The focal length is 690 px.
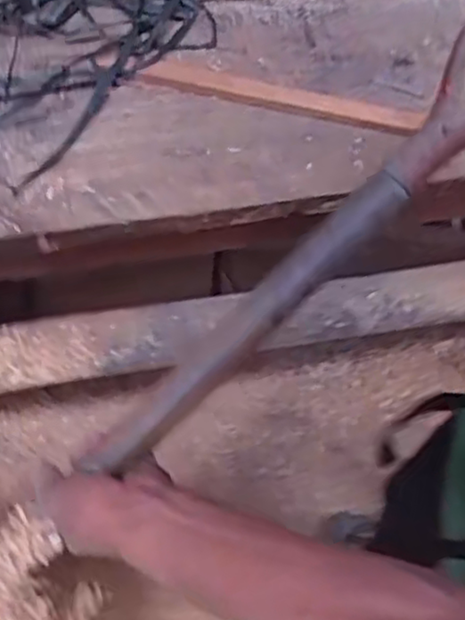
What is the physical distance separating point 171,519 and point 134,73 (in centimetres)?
62.2

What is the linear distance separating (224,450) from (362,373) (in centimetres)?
32.7

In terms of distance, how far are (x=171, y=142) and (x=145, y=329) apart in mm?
380

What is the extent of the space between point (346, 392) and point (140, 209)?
0.79 metres

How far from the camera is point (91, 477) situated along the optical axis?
0.52 metres

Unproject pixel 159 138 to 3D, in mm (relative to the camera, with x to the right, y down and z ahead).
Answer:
(-92, -218, 868)

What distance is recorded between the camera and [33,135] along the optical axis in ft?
2.82

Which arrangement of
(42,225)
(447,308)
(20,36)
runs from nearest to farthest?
(42,225), (20,36), (447,308)

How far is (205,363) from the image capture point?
1.858 ft

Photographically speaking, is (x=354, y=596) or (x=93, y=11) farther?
(x=93, y=11)

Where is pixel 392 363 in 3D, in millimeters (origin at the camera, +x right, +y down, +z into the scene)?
(333, 111, 1465)

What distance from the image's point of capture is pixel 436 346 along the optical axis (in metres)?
1.46

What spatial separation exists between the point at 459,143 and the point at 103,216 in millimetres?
419

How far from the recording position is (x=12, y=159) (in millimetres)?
825

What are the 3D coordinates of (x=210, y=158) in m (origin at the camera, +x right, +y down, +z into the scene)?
(-0.028, -0.191, 0.863)

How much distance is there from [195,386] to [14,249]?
37.9cm

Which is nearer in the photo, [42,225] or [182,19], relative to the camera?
[42,225]

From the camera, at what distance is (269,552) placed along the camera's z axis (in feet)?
1.39

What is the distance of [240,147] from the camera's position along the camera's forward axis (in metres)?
0.87

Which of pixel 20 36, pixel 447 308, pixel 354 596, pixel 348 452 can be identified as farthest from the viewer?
pixel 348 452

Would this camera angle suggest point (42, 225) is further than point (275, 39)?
No

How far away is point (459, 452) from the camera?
694mm

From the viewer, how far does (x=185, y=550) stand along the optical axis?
43.7cm
